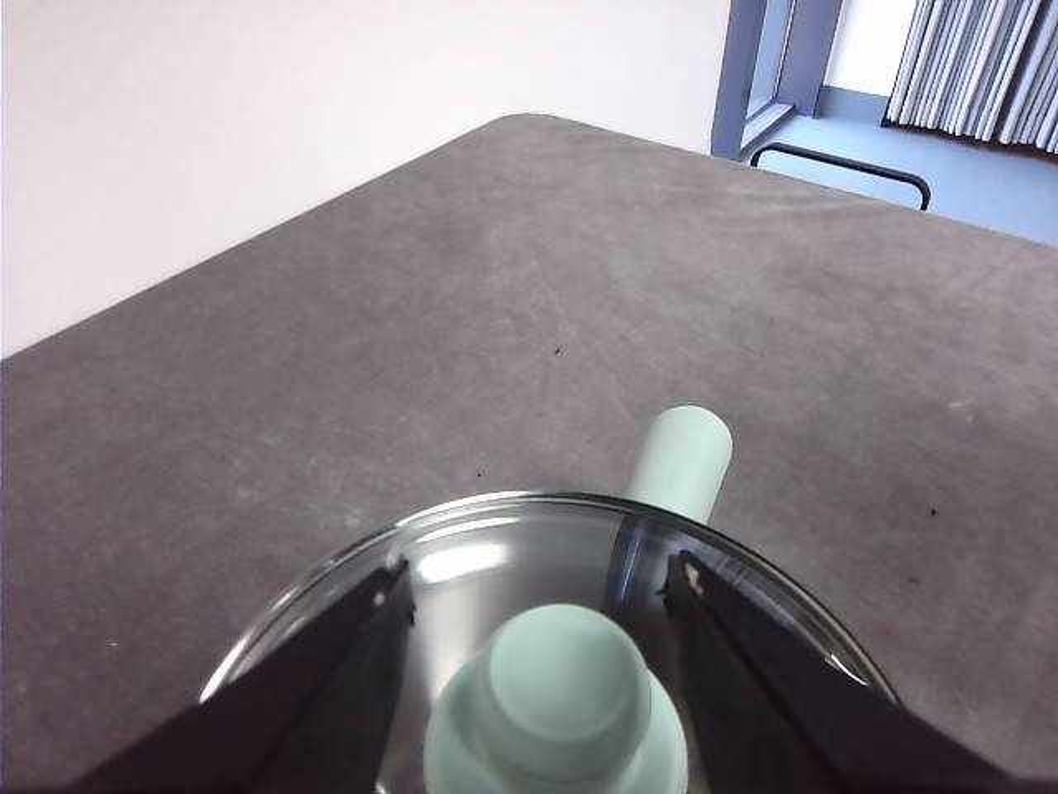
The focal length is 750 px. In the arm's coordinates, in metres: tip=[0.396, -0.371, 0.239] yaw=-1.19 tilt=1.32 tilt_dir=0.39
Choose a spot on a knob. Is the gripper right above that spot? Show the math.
Knob: pixel (552, 703)
Where the gripper would land: (550, 644)
Offset right in the picture: about 0.000 m
Offset up in the picture: about -0.010 m
Picture right, in the arm's axes = (cos(yaw), sin(yaw)) = (cos(-1.19), sin(-1.19)) = (0.372, -0.928)
Picture up, in the arm's axes = (-sin(yaw), cos(yaw)) = (0.928, 0.372)
Move = offset right * picture right + offset up * picture up = 0.000 * (0.372, -0.928) + (-0.010) * (0.928, 0.372) = (-0.009, -0.004) m
Target = tip + move = (0.396, -0.371) + (-0.009, -0.004) = (0.387, -0.375) m
Distance to move = sqrt((-0.009)^2 + (-0.004)^2) = 0.010 m
Lined up (within 0.02 m)? 0.010 < 0.02, so yes
